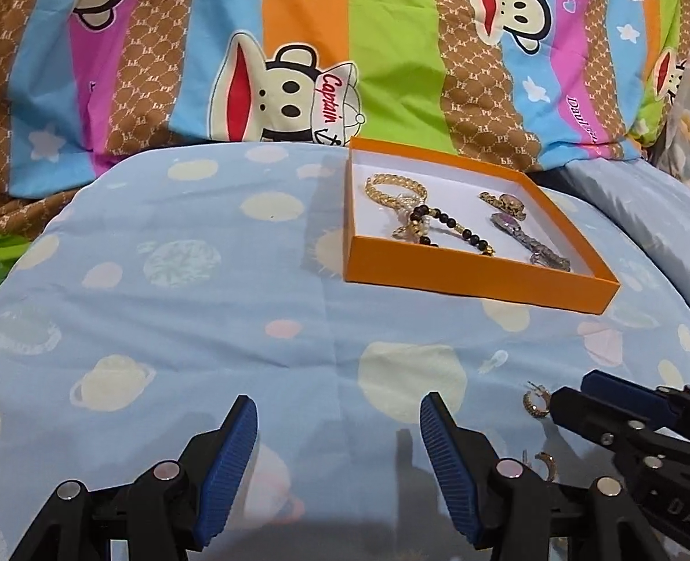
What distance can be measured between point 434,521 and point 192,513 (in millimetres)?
97

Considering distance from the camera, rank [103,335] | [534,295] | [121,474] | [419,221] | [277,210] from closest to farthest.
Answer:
1. [121,474]
2. [103,335]
3. [534,295]
4. [419,221]
5. [277,210]

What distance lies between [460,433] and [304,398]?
80 millimetres

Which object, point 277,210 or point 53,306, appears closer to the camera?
point 53,306

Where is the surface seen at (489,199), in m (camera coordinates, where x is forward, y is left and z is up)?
(0.348, -0.152, 0.087)

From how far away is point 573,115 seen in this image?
1.821ft

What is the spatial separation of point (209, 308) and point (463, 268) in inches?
5.81

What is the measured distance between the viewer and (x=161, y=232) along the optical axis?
0.233 meters

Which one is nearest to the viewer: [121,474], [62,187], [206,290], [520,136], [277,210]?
[121,474]

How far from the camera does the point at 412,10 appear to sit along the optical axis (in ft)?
1.470

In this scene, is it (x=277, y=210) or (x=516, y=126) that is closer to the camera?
(x=277, y=210)

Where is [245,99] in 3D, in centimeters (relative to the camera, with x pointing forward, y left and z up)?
(42.3, 13.1, 24.5)

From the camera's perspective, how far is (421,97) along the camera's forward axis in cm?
49.1

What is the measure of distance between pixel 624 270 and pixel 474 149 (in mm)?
298

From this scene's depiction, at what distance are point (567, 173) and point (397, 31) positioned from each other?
0.348 meters

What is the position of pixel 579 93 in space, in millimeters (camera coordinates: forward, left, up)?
(566, -501, 410)

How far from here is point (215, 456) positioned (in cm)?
7.9

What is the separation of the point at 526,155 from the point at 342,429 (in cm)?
50.3

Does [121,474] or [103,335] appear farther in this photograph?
[103,335]

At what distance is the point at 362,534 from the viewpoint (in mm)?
107

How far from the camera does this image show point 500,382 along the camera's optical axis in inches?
6.64

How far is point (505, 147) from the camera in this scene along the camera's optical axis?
480 mm

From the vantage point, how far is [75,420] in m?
0.119
